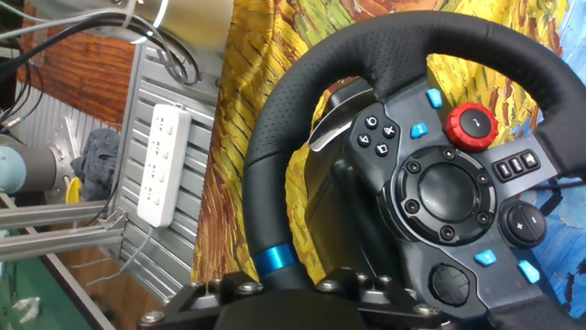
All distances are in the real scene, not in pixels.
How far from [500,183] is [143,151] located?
0.653 meters

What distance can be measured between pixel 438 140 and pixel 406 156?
0.027 metres

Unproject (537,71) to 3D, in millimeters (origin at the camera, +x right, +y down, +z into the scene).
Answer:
(176, -65, 303)

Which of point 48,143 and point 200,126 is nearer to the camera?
point 200,126

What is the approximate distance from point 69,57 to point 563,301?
1.171m

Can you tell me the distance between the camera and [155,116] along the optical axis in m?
0.709

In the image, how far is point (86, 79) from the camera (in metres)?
1.035

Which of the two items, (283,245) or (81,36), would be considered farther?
(81,36)

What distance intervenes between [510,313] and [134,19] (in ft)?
1.524

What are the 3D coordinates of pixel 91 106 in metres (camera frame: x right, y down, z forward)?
(-0.504, -0.134, 1.023)

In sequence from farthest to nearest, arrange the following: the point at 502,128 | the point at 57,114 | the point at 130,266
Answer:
the point at 57,114, the point at 130,266, the point at 502,128

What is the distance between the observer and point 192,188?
2.278ft

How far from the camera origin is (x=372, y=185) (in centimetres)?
28.9

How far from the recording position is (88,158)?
97.1 cm

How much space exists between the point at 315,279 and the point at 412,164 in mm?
312

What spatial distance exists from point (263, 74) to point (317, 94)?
29.7 centimetres

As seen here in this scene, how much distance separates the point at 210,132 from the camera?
26.23 inches

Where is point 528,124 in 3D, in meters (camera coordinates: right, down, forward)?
(0.219, -0.035, 0.392)

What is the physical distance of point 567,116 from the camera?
11.50 inches

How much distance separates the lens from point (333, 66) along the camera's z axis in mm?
290

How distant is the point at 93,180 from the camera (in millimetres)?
938

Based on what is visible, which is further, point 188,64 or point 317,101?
point 188,64

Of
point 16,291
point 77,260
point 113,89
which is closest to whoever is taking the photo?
point 113,89
